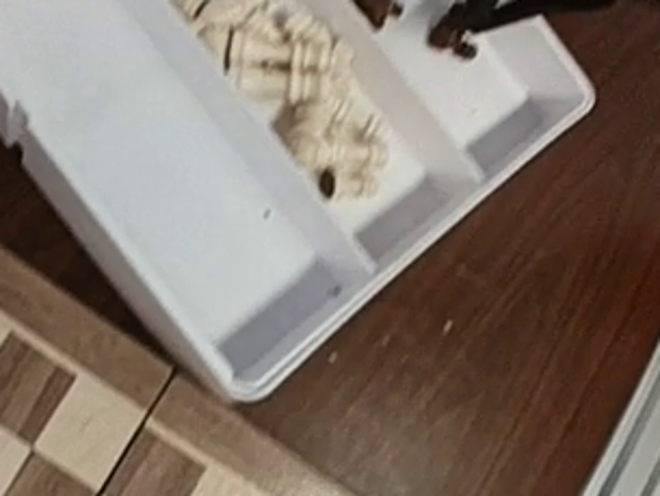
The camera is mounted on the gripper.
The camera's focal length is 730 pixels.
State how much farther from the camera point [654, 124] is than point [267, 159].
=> 6.5 in
